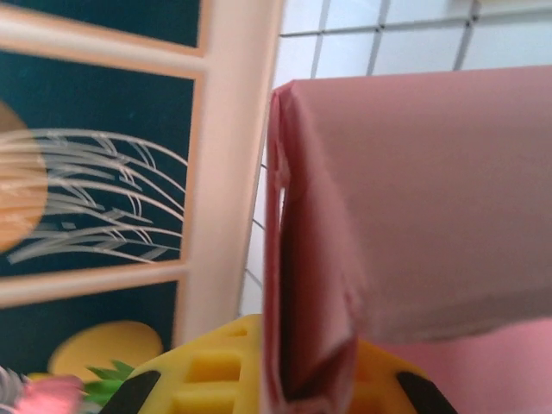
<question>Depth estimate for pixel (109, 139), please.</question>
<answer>roughly 48.1 centimetres</answer>
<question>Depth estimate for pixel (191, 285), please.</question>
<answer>roughly 64.0 centimetres</answer>
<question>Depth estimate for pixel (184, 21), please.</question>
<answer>roughly 47.5 centimetres</answer>
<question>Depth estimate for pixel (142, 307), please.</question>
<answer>roughly 60.6 centimetres</answer>
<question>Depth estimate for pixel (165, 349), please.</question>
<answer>roughly 66.5 centimetres</answer>
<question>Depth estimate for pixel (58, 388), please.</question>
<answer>roughly 26.9 centimetres</answer>
